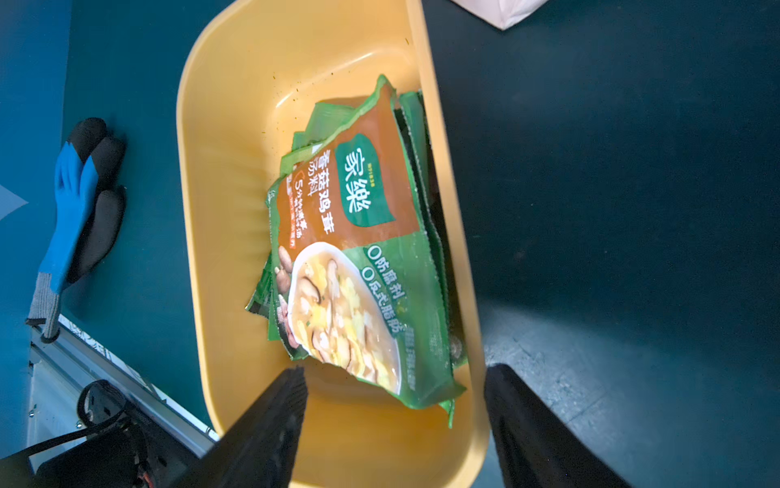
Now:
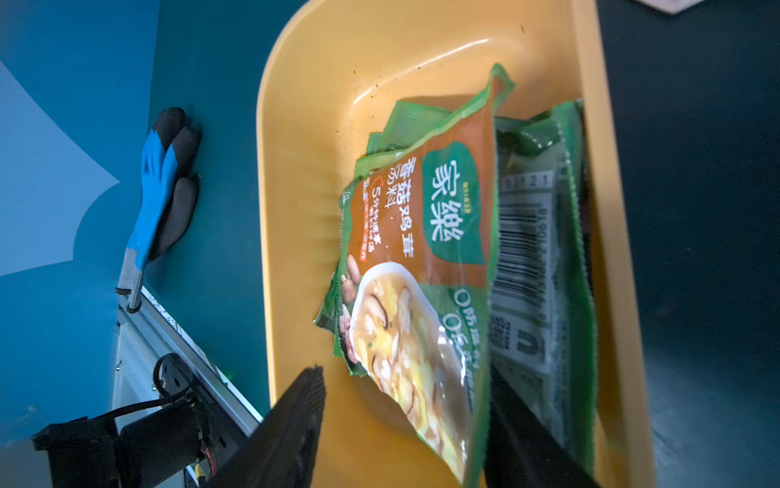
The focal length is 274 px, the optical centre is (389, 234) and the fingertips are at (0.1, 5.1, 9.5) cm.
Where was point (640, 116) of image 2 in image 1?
[493, 109]
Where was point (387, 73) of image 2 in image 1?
[305, 79]
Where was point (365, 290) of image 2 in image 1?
[297, 275]
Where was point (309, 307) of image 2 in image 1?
[240, 295]
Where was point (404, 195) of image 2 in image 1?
[324, 182]
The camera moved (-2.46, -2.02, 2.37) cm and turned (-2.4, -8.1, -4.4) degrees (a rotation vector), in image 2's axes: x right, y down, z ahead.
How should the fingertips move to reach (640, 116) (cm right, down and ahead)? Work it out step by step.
Same point in image 1: (493, 109)
Lens distortion: small
Without the rotation = (493, 109) rotated by (2.4, 8.1, 4.4) degrees = (554, 96)
Parallax in x = 554 - 640 = -86 px
Pixels from centre = 554 - 389 = 165 px
Depth = (focal length * move right - pixels from centre * move ahead) / parallax = (274 * (-2.46) - 165 * 2.37) / (-86) = (-674.04 - 391.05) / (-86) = -1065.09 / (-86) = 12.4 cm
Right of the camera: about 11.4 cm
Down from the camera: about -4.9 cm
From the fingertips = (right, down, depth) - fingertips = (11.4, -4.9, 12.4) - (0.1, 5.1, 9.5) = (11.3, -10.0, 2.9) cm
Between the fingers? no
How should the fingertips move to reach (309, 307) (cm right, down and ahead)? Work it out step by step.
Same point in image 1: (240, 295)
Lens distortion: small
Without the rotation = (240, 295) rotated by (2.4, 8.1, 4.4) degrees = (284, 270)
Parallax in y = 270 - 307 = -37 px
Pixels from centre = 270 - 234 = 36 px
Depth = (focal length * move down - pixels from centre * move ahead) / parallax = (274 * (-2.02) - 36 * 2.37) / (-37) = (-553.48 - 85.32) / (-37) = -638.8 / (-37) = 17.3 cm
Right of the camera: about -5.0 cm
Down from the camera: about 4.3 cm
From the fingertips = (right, down, depth) - fingertips = (-5.0, 4.3, 17.3) - (0.1, 5.1, 9.5) = (-5.1, -0.8, 7.8) cm
Between the fingers? no
